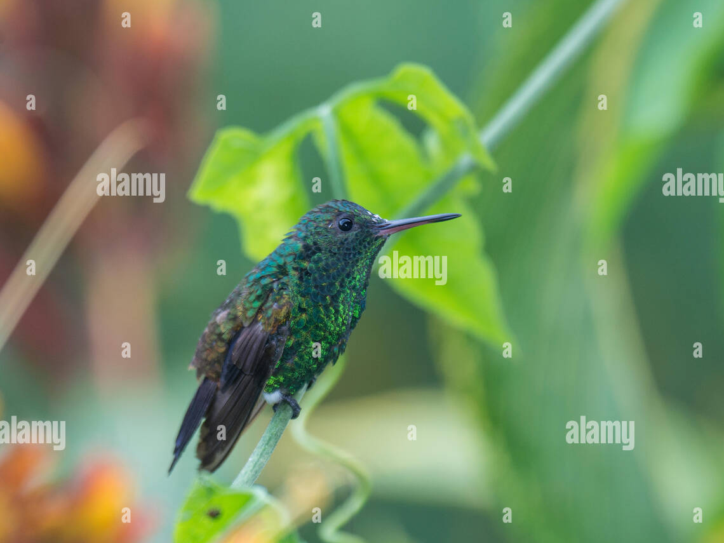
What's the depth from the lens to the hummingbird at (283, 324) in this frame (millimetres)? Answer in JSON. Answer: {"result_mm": 274}
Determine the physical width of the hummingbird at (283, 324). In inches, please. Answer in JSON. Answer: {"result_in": 1.0}
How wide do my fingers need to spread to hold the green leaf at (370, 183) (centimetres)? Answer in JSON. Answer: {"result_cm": 6.3}
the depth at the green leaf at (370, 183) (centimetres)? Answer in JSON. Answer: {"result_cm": 34.3}
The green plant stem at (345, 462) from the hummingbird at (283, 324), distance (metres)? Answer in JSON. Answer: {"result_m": 0.048}
